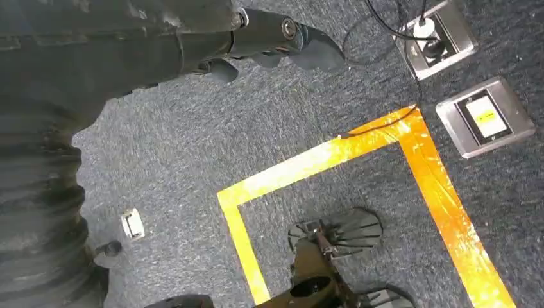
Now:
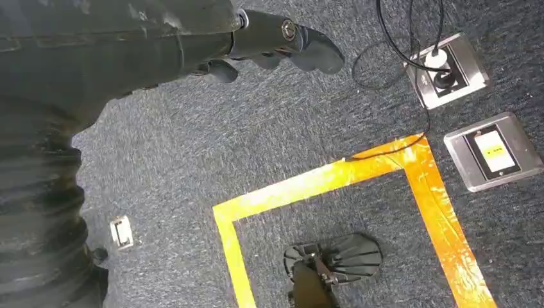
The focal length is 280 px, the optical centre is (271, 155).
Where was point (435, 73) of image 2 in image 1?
[425, 43]
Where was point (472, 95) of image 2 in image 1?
[462, 62]
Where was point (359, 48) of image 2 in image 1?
[348, 24]
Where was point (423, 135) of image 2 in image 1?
[416, 106]
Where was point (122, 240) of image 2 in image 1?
[133, 232]
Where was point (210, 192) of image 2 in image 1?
[213, 179]
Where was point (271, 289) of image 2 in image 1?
[279, 267]
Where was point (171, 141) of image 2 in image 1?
[172, 132]
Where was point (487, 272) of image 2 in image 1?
[483, 234]
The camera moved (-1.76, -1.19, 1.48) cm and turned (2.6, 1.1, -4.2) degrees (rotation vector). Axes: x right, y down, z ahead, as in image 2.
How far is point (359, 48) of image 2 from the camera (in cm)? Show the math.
Match in image 1: (348, 24)
Lens distortion: small
Without the rotation = (348, 24) rotated by (-2.6, -1.1, 4.2) degrees = (350, 45)
Parallax in x = 350 - 359 = -9 px, too small to triangulate
Estimated depth ≈ 64.1 cm
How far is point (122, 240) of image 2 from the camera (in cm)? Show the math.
Match in image 1: (133, 232)
Lens distortion: small
Without the rotation = (133, 232) rotated by (-2.6, -1.1, 4.2) degrees = (119, 236)
Parallax in y = 236 - 240 = -4 px, too small to triangulate
Estimated depth ≈ 102.9 cm
